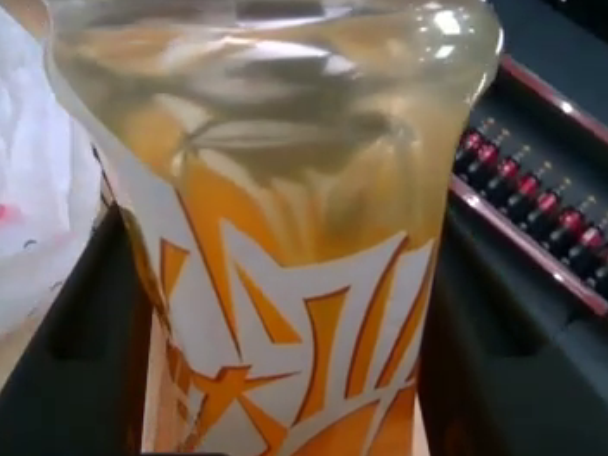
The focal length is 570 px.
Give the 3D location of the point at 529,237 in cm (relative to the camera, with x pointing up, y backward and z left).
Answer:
(-2.7, -173.7, -64.9)

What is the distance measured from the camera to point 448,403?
0.289ft

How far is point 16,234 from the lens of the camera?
313 millimetres

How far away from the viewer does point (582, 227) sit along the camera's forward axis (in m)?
1.69

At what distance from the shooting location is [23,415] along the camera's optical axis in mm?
67

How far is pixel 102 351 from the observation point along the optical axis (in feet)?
0.26

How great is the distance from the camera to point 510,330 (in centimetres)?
8.9

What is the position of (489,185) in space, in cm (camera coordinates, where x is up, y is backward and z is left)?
(13.0, -179.6, -55.8)

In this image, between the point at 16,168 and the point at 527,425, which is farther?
the point at 16,168

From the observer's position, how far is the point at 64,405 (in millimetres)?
69

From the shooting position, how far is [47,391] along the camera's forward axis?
70 mm

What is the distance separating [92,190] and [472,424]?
0.30 m

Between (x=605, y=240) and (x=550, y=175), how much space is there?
0.777 feet

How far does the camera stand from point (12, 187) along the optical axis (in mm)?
334

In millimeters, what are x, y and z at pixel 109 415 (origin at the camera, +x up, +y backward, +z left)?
(-24, -69, 25)

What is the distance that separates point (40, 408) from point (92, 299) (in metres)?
0.02

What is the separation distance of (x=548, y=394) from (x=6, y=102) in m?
0.37

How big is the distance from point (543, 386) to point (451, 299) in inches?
0.73
